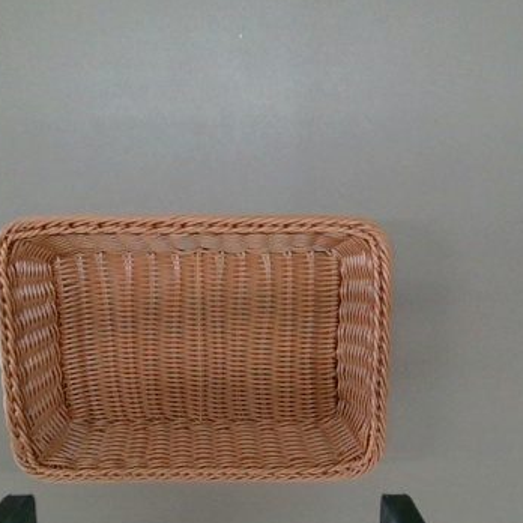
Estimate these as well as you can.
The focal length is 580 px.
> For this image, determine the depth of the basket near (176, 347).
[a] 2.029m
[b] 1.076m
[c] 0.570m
c
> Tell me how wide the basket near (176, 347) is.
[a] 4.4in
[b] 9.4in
b
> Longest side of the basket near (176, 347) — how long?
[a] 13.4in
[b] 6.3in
a
